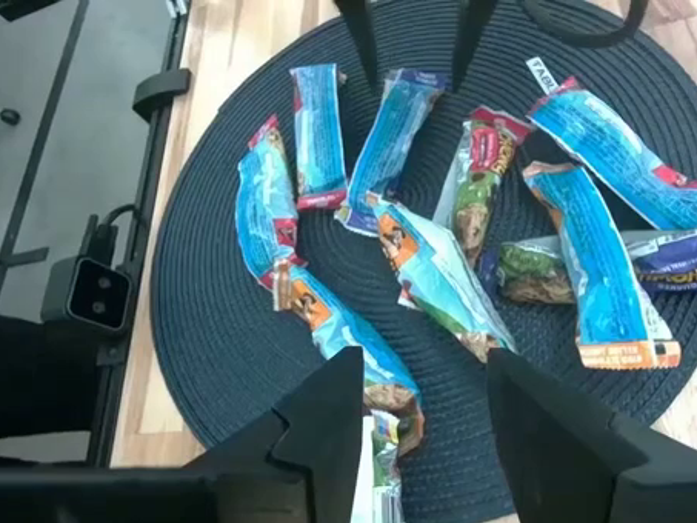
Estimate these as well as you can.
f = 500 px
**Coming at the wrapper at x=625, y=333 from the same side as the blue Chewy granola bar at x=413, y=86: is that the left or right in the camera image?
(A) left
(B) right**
A

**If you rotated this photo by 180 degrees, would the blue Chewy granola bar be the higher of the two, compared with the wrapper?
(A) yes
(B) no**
B

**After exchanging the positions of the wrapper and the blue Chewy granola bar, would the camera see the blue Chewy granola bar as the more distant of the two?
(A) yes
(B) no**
B

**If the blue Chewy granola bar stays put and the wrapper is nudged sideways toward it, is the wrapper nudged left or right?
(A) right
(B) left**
B

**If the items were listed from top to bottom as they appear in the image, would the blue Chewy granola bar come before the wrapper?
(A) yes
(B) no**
A

